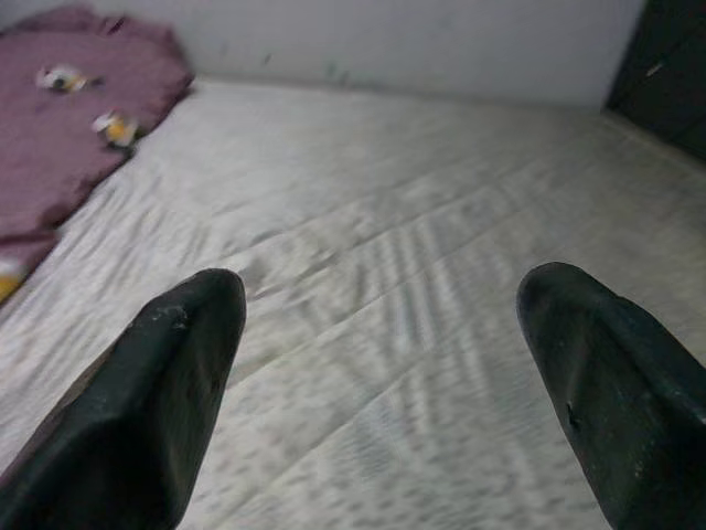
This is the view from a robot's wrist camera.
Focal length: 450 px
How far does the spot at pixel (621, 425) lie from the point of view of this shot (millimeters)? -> 67 mm
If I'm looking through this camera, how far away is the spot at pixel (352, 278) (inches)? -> 21.7 in
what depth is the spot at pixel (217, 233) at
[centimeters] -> 61.0 cm
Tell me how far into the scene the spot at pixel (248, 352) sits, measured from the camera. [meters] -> 0.440 m
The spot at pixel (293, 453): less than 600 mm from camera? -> yep
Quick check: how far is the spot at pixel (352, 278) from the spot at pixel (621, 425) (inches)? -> 19.2 in
